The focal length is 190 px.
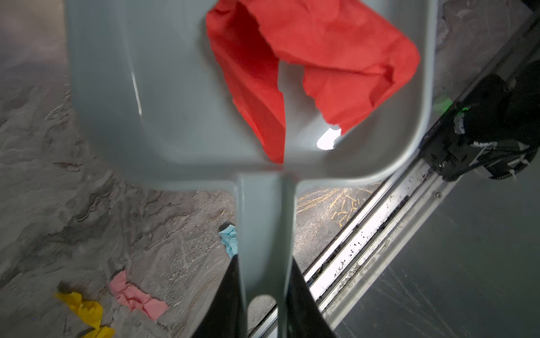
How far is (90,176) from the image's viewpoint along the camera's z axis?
334 millimetres

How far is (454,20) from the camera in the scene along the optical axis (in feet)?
1.19

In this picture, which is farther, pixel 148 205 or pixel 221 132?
pixel 148 205

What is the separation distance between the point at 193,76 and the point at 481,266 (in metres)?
0.50

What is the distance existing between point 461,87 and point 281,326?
49.3 centimetres

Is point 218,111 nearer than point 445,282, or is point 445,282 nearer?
point 218,111

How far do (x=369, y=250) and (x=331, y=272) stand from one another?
0.244 ft

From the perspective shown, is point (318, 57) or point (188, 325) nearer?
point (318, 57)

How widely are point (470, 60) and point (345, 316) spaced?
1.602 ft

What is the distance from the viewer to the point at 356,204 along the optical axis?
1.088ft

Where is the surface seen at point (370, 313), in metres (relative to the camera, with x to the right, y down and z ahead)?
(0.173, 0.237, 0.310)

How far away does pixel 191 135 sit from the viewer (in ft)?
0.29

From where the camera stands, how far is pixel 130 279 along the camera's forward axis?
0.32 meters

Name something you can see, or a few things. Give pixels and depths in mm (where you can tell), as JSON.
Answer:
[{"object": "red scrap", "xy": [336, 58]}, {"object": "pale blue dustpan", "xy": [175, 102], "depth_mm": 91}]

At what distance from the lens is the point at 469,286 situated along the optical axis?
0.31 metres

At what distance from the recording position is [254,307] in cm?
6.7

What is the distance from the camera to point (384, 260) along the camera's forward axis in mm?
318

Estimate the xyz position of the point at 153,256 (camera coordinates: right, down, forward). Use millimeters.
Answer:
(-191, 155, 322)
